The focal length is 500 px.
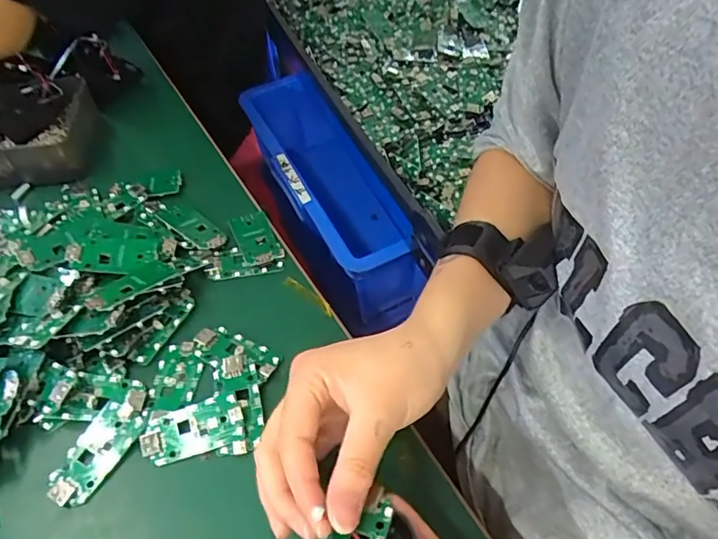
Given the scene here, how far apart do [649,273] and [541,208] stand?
0.158 m

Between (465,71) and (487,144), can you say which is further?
(465,71)

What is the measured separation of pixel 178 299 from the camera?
38.4 cm

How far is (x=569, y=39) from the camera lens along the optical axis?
269mm

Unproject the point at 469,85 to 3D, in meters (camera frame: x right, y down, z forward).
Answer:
(0.130, -0.216, 0.592)

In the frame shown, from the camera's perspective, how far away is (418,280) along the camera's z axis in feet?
2.140

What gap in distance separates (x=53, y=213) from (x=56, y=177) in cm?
6.2

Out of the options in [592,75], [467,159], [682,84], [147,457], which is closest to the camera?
[682,84]

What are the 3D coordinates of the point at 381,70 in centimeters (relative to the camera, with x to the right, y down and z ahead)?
(2.8, -24.9, 63.0)

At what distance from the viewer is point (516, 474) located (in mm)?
391

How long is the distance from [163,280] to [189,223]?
80 mm

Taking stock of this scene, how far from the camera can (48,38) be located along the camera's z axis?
698 millimetres

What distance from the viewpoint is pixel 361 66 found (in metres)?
0.642

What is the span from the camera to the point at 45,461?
0.318 metres

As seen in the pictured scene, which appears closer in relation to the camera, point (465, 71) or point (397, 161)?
point (397, 161)

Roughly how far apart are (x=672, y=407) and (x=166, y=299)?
1.070ft

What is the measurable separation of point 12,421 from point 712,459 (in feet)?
1.283

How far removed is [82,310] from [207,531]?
0.174 metres

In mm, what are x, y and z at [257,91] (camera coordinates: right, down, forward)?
(-156, -274, 775)

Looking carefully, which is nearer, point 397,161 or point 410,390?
point 410,390

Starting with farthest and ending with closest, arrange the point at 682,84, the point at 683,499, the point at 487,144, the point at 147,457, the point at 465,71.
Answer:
1. the point at 465,71
2. the point at 487,144
3. the point at 147,457
4. the point at 683,499
5. the point at 682,84

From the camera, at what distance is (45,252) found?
1.272ft

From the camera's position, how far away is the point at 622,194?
9.25 inches
